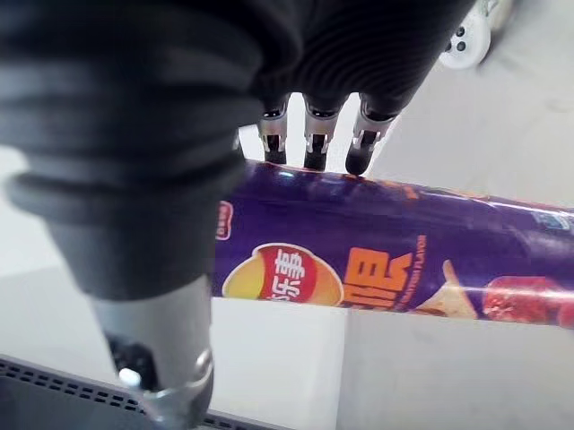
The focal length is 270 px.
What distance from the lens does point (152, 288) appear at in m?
0.051

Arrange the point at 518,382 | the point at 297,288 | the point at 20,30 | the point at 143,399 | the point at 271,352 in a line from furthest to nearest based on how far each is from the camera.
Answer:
the point at 271,352 → the point at 518,382 → the point at 297,288 → the point at 143,399 → the point at 20,30

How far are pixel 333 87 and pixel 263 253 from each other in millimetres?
65

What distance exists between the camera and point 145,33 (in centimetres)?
3.4

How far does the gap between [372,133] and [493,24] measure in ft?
1.057

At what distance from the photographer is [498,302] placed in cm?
12.1

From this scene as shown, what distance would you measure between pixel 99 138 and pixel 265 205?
0.078m

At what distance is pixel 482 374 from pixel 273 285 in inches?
10.27

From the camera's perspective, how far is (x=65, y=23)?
0.032 m

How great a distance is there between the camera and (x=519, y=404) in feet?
0.688

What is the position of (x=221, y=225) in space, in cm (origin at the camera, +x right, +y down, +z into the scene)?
(-2.4, 0.0, 11.1)

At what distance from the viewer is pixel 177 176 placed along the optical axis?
4.5cm

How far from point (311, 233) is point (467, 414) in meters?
0.280

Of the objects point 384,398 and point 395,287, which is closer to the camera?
point 395,287

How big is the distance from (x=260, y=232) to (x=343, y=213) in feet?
0.120

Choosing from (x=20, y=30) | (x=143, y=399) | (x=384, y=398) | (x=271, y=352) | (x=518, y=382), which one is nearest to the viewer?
(x=20, y=30)

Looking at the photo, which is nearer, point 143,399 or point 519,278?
point 143,399

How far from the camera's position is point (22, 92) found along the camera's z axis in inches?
1.41

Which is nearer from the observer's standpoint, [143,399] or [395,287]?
[143,399]

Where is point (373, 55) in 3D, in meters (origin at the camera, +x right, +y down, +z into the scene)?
(0.023, -0.041, 0.066)

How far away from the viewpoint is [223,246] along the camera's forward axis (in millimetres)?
111

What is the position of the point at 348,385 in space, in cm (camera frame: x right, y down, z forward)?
(12.7, 30.0, 50.8)

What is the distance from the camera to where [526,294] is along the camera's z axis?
0.393 ft
